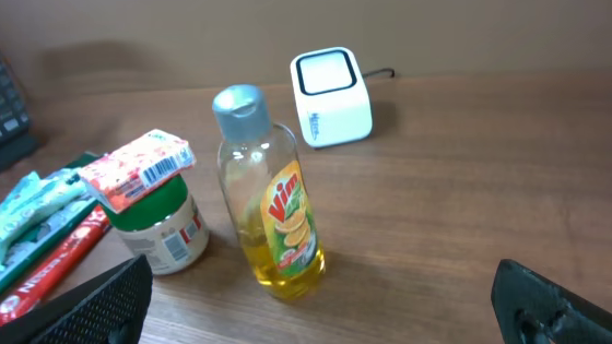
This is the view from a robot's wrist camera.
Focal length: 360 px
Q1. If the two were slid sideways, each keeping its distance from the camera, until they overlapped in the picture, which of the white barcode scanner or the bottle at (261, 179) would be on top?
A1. the bottle

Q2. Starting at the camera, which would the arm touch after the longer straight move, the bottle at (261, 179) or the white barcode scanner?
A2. the white barcode scanner

